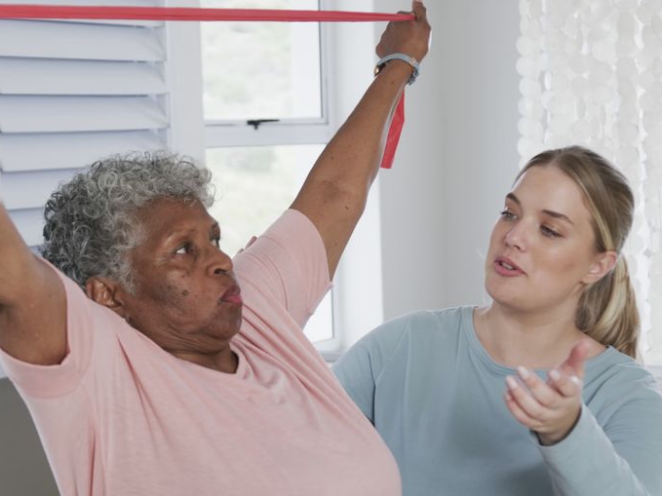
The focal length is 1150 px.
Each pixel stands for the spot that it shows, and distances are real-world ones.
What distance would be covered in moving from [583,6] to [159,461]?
239 centimetres

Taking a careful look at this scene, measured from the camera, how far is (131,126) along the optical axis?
2.48 meters

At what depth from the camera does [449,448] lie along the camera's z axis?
213cm

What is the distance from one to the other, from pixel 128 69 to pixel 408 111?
5.17ft

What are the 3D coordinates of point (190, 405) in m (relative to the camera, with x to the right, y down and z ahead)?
(-0.20, 0.22, 1.60)

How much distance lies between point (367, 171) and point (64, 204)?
23.8 inches

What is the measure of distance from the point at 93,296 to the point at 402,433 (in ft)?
2.50

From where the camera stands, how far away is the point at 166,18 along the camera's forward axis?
1498mm

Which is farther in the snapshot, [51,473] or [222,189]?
[222,189]

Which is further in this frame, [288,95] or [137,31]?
[288,95]

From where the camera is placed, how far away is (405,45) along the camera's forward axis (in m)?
2.16

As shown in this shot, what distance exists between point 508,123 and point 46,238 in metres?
2.52

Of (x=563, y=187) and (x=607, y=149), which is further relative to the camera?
(x=607, y=149)

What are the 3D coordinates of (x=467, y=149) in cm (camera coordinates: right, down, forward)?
(48, -35, 409)

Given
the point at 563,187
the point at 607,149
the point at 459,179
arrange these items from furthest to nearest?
the point at 459,179 > the point at 607,149 > the point at 563,187

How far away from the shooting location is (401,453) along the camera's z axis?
7.14ft

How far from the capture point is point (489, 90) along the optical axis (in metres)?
4.02

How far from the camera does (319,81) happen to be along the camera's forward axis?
3.86m

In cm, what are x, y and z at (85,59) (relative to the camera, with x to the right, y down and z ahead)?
(-52, -40, 241)

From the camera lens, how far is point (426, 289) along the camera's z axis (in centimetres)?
407

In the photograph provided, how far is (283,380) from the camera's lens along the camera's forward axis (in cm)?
178

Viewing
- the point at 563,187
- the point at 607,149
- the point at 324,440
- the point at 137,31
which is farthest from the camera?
the point at 607,149

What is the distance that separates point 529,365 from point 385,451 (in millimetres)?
454
